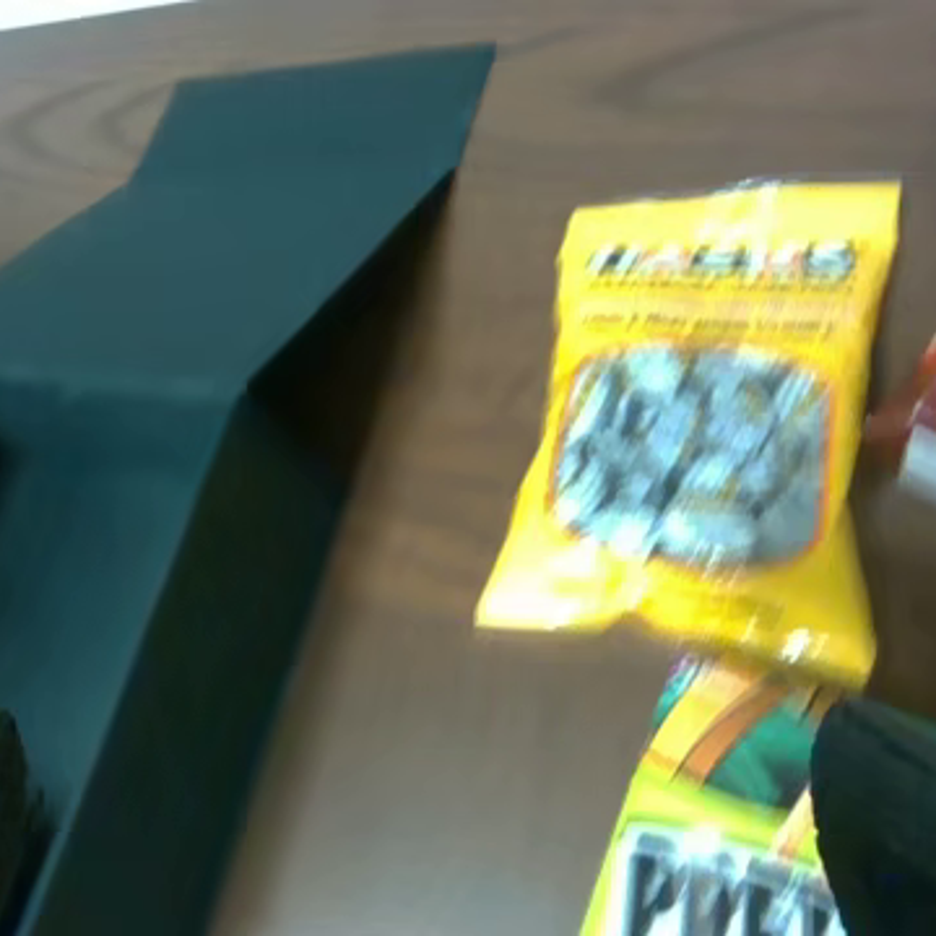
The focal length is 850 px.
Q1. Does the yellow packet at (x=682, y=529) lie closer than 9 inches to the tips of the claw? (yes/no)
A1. yes

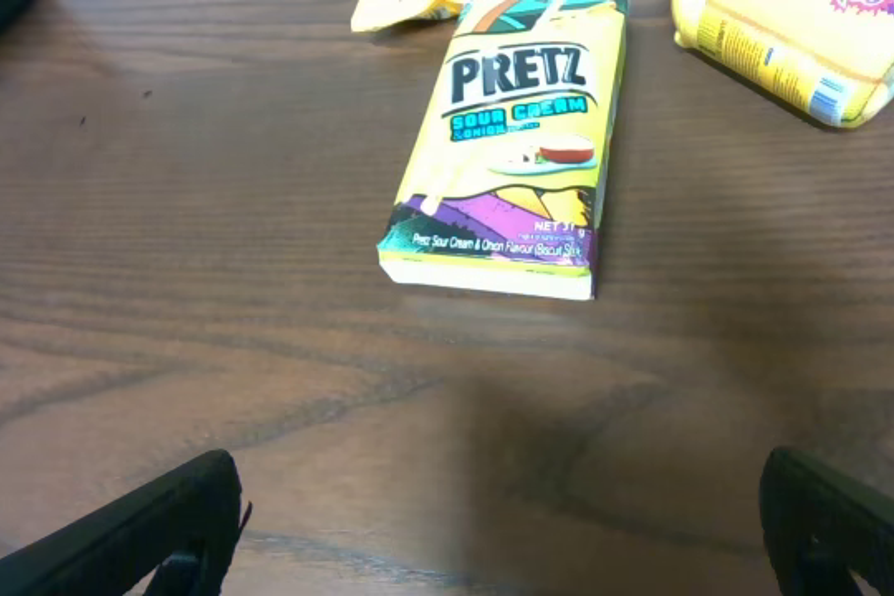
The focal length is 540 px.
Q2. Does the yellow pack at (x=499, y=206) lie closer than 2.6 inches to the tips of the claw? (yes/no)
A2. no

